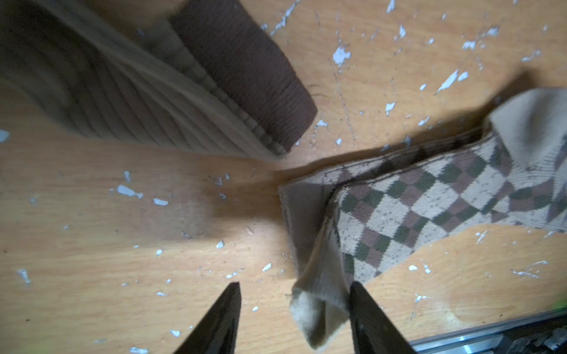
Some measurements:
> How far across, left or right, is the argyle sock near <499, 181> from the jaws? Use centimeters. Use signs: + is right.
+15.6
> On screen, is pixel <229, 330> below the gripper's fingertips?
yes
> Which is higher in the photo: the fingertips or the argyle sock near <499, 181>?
the argyle sock near <499, 181>
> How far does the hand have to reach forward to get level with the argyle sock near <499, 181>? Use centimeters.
6.7
